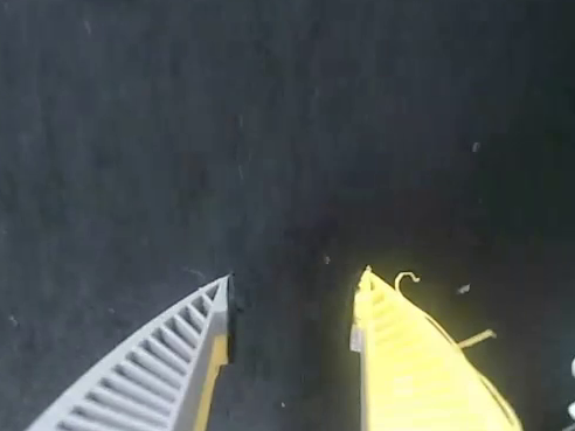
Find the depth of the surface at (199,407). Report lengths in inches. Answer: Maybe 3.9 in.
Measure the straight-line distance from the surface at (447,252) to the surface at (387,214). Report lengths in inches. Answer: My estimate is 0.8 in.
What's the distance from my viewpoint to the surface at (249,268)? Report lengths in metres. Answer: I'd say 0.153 m.
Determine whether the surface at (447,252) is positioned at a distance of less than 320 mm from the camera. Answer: Yes.
